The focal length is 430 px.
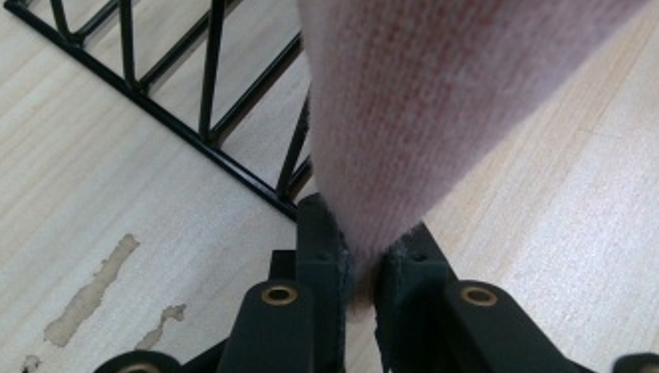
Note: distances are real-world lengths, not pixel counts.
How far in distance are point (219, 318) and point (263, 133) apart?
2.45 inches

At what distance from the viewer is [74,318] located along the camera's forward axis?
128 mm

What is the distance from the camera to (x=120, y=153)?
14.4cm

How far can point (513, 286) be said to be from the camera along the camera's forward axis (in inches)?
5.31

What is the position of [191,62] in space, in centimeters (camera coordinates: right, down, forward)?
(-5.0, -4.5, 15.5)

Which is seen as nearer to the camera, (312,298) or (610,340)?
(312,298)

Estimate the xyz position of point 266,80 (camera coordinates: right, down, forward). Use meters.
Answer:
(-0.022, -0.037, 0.152)

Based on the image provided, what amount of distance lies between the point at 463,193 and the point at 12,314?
148mm

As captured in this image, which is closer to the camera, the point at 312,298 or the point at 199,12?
the point at 312,298

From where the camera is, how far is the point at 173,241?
0.446 feet

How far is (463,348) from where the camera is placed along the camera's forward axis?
6.2cm

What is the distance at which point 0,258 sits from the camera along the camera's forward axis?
13.3 centimetres

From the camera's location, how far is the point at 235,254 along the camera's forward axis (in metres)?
0.135

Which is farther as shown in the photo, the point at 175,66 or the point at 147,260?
the point at 175,66

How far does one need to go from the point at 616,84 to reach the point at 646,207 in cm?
4.5

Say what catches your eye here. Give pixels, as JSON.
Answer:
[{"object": "cloth", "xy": [449, 82]}]

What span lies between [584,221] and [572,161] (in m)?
0.021

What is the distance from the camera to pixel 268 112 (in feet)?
0.493
